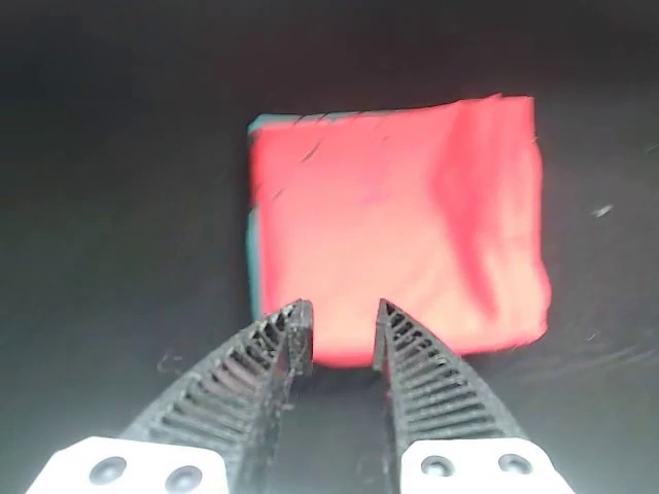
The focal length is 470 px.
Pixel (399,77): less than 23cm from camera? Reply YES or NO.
NO
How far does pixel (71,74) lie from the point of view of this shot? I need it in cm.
32.4cm
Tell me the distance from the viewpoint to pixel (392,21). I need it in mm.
339mm
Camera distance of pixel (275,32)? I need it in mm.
321mm
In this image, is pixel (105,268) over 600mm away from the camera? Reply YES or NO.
NO
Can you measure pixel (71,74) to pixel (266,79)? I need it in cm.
13.3cm
